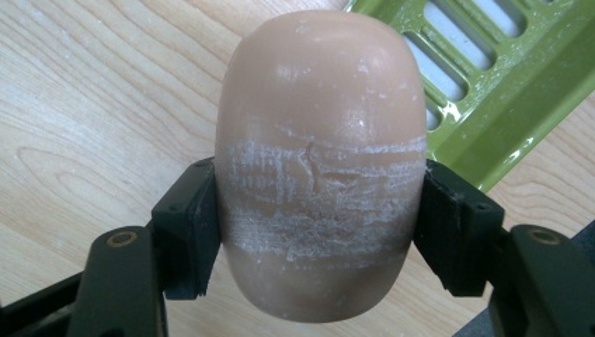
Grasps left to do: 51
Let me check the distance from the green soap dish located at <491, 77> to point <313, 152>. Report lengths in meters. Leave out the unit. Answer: 0.120
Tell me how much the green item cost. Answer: I can't tell its price from the photo.
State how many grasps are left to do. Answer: There are 51 grasps left to do.
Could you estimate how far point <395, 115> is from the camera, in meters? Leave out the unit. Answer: 0.070
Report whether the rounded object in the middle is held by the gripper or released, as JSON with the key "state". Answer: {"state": "held"}
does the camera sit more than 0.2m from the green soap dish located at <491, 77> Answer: No.
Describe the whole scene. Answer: A black two-fingered gripper grasps a smooth, pinkish-tan oval object that looks like a bar of soap, with whitish scuffs across its middle. Behind it, a green slotted tray rests on a light wood-grain surface at the upper right.
